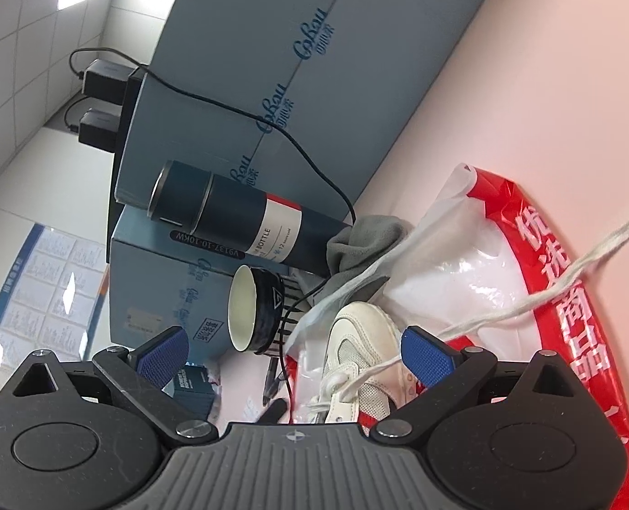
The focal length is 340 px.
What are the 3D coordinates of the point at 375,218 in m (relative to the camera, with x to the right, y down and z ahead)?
(0.057, -0.034, 0.313)

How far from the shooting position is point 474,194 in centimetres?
20.0

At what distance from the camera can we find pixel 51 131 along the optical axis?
254.9 centimetres

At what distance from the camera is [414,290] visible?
0.840 feet

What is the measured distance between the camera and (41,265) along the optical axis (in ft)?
6.18

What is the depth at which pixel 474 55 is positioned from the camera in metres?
0.27

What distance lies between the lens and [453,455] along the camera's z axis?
0.05 meters

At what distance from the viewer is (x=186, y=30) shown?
254 millimetres

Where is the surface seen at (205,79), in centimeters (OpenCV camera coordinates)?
(-10.5, -17.3, 29.1)

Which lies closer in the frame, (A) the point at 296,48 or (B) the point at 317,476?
(B) the point at 317,476

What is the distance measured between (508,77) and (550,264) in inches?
6.79

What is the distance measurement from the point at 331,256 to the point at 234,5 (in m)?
0.26

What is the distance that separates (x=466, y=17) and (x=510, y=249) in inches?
10.56

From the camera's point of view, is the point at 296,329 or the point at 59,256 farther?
the point at 59,256

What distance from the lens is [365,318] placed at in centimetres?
26.8

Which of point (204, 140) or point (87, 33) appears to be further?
point (87, 33)

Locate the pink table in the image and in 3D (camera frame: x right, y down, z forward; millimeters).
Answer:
[532,79], at (178, -138, 205)

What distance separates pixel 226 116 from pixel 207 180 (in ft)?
0.24
